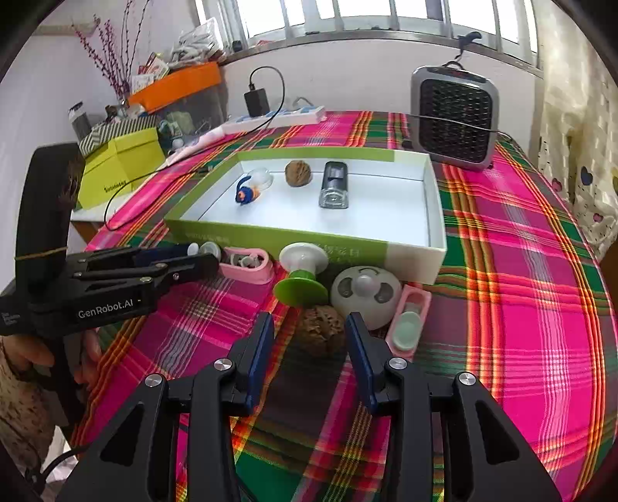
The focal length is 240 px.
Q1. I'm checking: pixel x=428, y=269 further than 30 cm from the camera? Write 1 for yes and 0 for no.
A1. 0

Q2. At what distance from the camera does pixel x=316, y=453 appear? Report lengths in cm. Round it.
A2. 9 cm

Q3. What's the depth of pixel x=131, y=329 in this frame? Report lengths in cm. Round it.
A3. 16 cm

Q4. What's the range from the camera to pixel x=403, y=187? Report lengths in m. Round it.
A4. 0.23 m

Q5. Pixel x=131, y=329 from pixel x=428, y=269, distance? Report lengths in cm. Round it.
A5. 24 cm

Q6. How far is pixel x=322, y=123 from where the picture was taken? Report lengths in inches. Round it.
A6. 17 in

